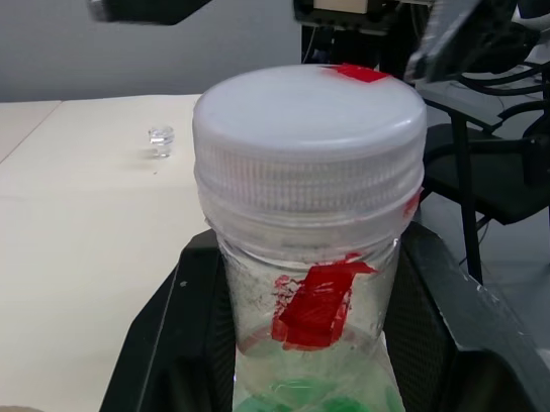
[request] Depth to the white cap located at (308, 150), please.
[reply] Approximately 0.052 m
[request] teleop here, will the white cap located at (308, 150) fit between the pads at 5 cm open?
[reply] Yes
